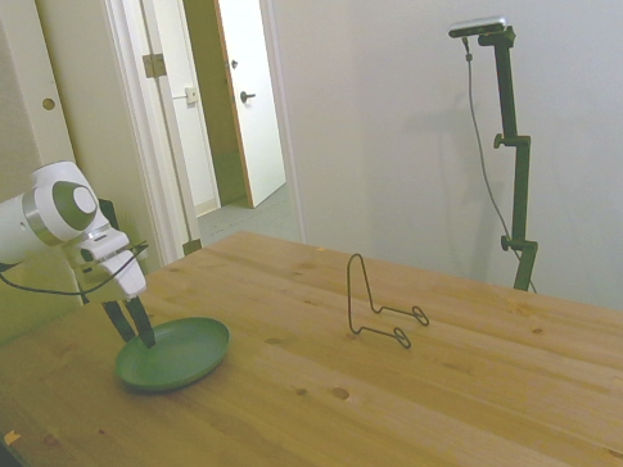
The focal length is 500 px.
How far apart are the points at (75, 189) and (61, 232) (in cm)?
7.0
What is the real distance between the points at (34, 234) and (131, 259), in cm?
15.1
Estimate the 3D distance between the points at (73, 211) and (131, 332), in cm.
29.8
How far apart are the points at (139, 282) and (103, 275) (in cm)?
8.0
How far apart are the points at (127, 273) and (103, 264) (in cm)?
4.1
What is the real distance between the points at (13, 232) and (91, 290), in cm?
22.3
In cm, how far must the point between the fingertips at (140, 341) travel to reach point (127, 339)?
4.0
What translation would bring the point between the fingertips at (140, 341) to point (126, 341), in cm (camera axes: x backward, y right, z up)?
-2.2, -3.4, -0.7
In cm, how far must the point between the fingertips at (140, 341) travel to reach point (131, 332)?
4.2
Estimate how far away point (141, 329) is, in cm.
86.2
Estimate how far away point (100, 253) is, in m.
0.811
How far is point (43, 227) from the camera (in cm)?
74.8
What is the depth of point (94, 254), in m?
0.807
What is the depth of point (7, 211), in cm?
75.0
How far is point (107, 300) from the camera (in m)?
0.923
